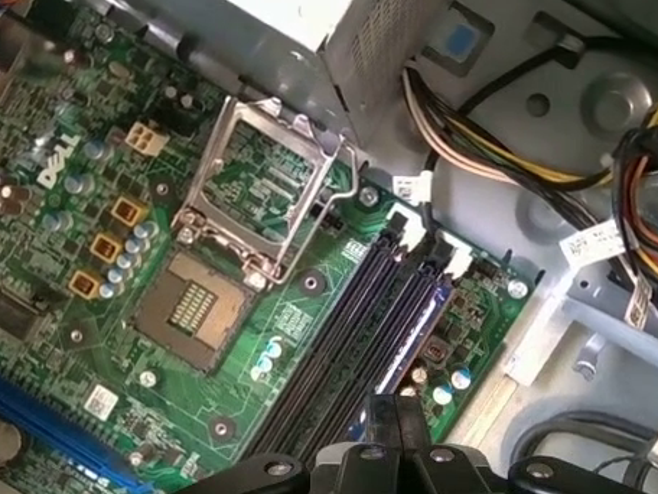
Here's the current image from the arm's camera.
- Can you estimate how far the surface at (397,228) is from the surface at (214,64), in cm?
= 11.2
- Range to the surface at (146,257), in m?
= 0.247
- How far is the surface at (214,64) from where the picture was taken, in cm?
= 25.2
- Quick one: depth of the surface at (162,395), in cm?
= 25.2
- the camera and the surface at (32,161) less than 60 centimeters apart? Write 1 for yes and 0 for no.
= 1
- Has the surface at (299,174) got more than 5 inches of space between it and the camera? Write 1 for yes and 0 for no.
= 1
